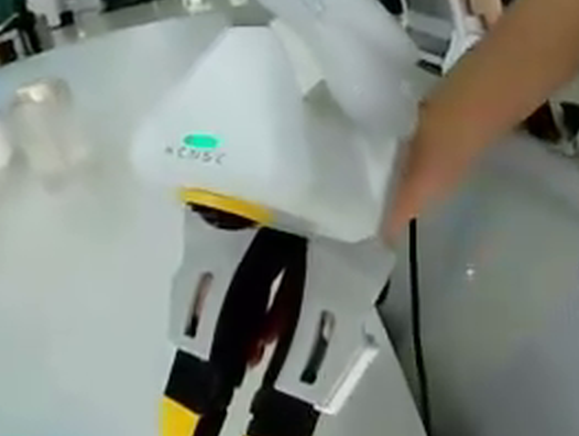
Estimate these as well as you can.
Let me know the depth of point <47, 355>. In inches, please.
About 12.9 in
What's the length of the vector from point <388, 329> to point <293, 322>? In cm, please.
About 19.7 cm
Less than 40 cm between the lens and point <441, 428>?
Yes
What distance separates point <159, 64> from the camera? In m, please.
About 0.961 m
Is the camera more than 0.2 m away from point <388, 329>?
Yes
